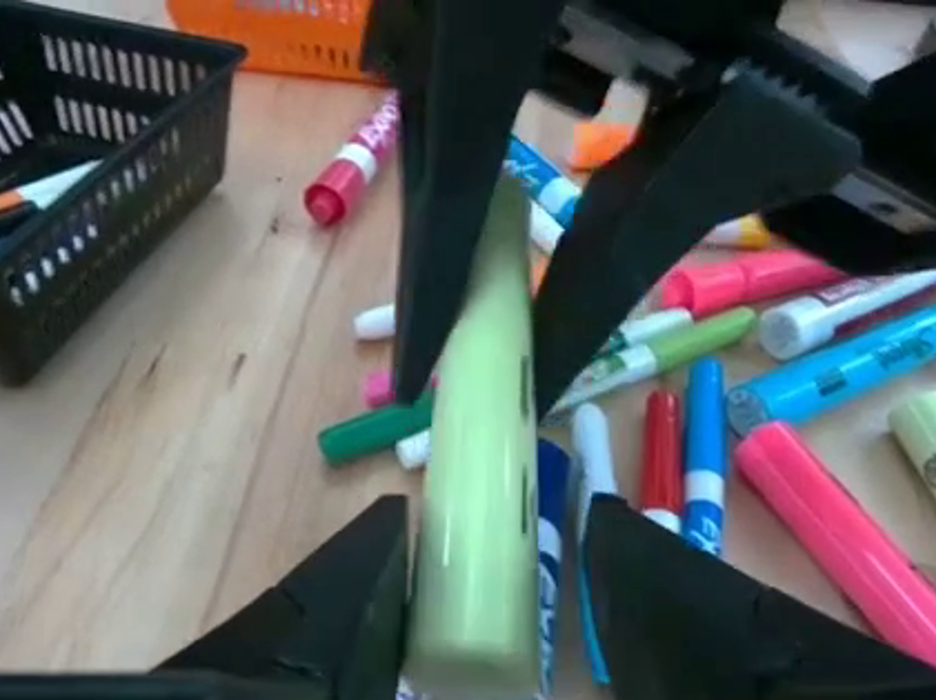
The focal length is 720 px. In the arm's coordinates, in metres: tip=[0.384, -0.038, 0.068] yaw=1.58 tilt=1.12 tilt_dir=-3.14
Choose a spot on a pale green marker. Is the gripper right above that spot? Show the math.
Pale green marker: pixel (472, 643)
Spot straight below the gripper: (502, 532)
Gap right in the picture ≈ -0.006 m
Gap up in the picture ≈ -0.023 m
Picture right, in the arm's axes = (cos(yaw), sin(yaw)) = (cos(1.58), sin(1.58)) = (-0.009, 1.000)
Picture up, in the arm's axes = (-sin(yaw), cos(yaw)) = (-1.000, -0.009)
Move = gap right × picture right + gap up × picture up = -0.006 × (-0.009, 1.000) + (-0.023) × (-1.000, -0.009) = (0.023, -0.006) m
Target = tip + move = (0.384, -0.038) + (0.023, -0.006) = (0.407, -0.044) m
Distance to move = √(0.023² + (-0.006)²) = 0.024 m
Lined up (within 0.02 m)? 0.024 ≥ 0.02, so no
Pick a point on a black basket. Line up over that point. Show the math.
Black basket: pixel (34, 90)
Spot straight below the gripper: (502, 532)
Gap right in the picture ≈ -0.178 m
Gap up in the picture ≈ 0.239 m
Picture right, in the arm's axes = (cos(yaw), sin(yaw)) = (cos(1.58), sin(1.58)) = (-0.009, 1.000)
Picture up, in the arm's axes = (-sin(yaw), cos(yaw)) = (-1.000, -0.009)
Move = gap right × picture right + gap up × picture up = -0.178 × (-0.009, 1.000) + 0.239 × (-1.000, -0.009) = (-0.237, -0.180) m
Target = tip + move = (0.384, -0.038) + (-0.237, -0.180) = (0.147, -0.218) m
Distance to move = √((-0.237)² + (-0.180)²) = 0.298 m
Lined up already (within 0.02 m)? 0.298 ≥ 0.02, so no
